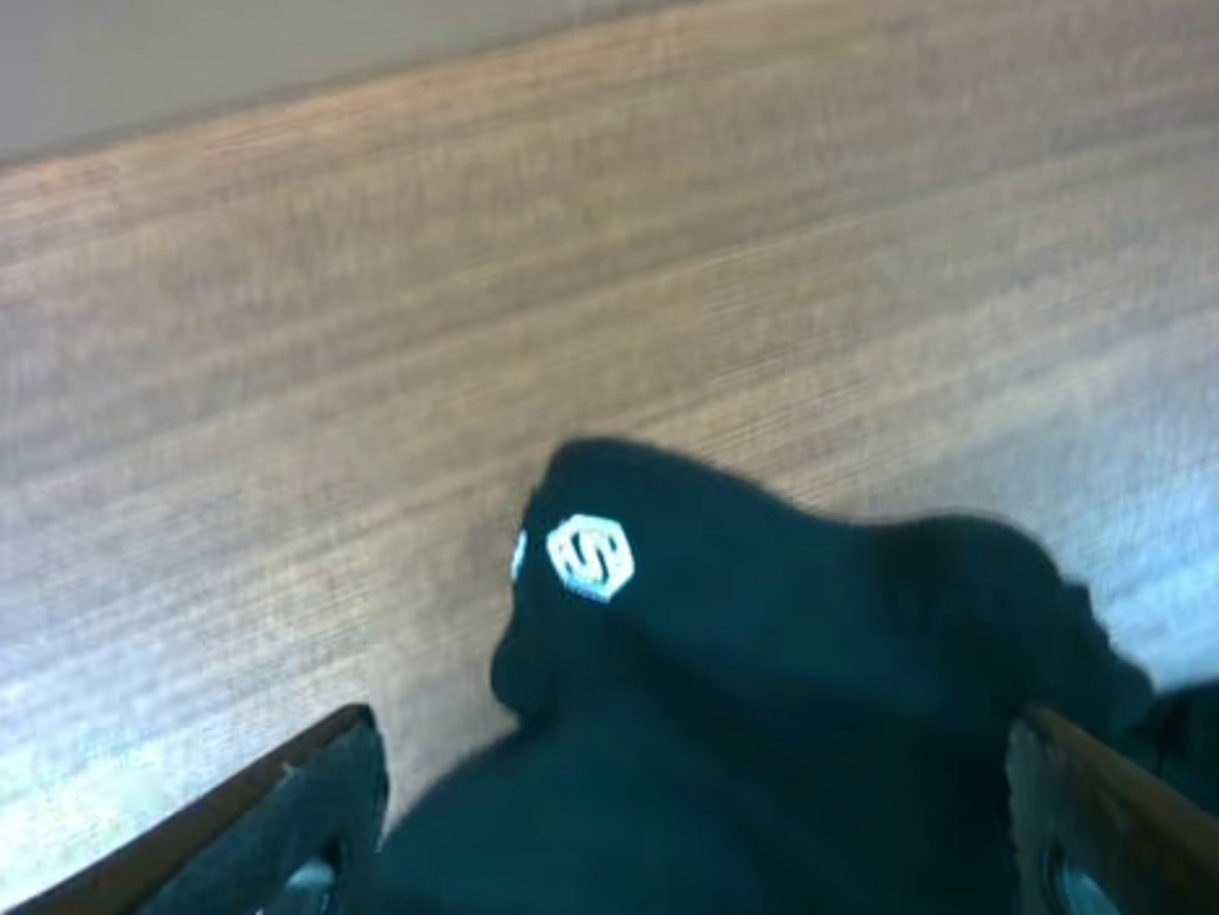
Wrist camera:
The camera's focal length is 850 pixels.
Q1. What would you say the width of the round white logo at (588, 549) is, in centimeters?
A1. 2.0

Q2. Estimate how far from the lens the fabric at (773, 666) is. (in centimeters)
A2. 19.5

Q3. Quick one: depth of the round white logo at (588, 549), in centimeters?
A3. 19.6

